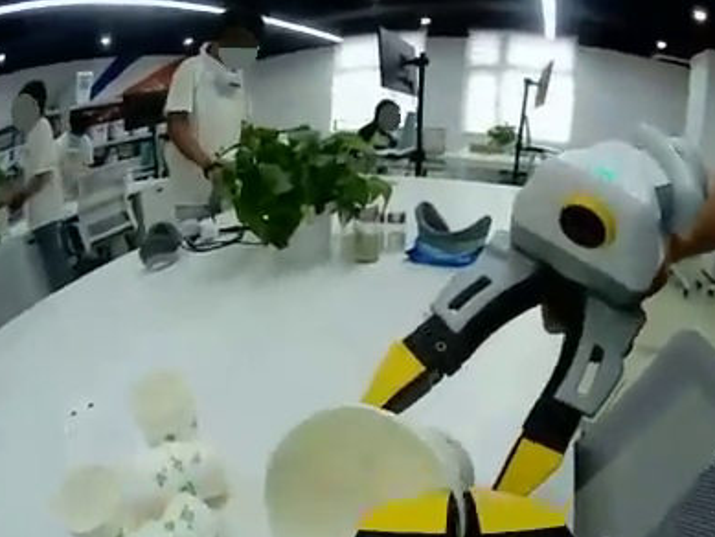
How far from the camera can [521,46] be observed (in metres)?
4.753

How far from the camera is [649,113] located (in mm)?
4023

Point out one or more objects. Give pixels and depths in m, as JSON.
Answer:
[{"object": "potted plant", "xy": [289, 177], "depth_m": 0.759}, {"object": "white paper cup", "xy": [351, 488], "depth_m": 0.109}, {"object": "white table", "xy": [280, 335], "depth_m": 0.600}]

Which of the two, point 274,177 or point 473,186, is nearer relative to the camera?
point 274,177

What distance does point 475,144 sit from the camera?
423.3cm

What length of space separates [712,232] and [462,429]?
0.322 m

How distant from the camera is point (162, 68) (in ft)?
16.592

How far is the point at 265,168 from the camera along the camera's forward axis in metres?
0.745

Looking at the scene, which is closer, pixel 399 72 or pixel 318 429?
pixel 318 429

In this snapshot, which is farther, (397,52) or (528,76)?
(528,76)

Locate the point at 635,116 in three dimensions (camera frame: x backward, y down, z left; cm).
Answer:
(-415.2, -230.2, -371.8)

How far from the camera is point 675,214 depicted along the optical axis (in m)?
0.129

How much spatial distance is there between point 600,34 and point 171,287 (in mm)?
5998

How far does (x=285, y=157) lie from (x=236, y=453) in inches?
23.34

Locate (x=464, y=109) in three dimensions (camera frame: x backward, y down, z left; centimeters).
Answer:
(-537.7, -243.5, -148.5)

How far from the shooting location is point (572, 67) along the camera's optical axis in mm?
4460

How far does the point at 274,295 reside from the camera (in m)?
0.738

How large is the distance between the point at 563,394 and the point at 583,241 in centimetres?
7.1
